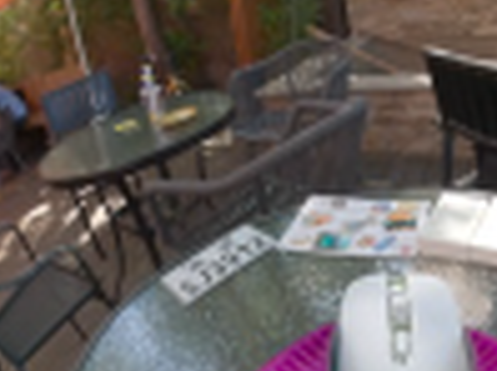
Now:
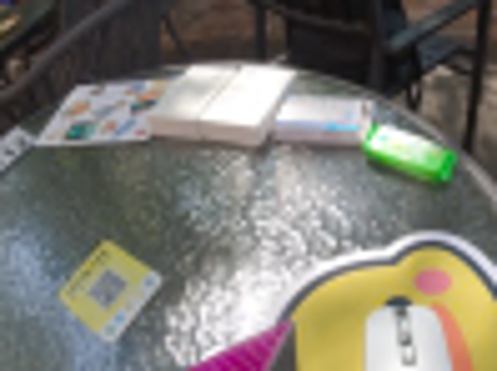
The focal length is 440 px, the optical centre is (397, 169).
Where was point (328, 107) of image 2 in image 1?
out of view
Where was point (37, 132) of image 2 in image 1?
[275, 235]
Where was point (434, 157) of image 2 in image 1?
out of view
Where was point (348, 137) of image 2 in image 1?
out of view
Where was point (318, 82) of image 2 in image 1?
out of view
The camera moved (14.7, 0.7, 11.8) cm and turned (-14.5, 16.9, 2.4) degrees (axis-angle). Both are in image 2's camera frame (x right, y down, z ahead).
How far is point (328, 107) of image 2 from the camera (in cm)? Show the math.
Match in image 1: out of view, so can't triangulate
Depth: about 49.4 cm
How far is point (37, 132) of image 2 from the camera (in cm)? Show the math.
Match in image 1: (275, 235)
Lens distortion: too large to triangulate
Depth: about 46.9 cm
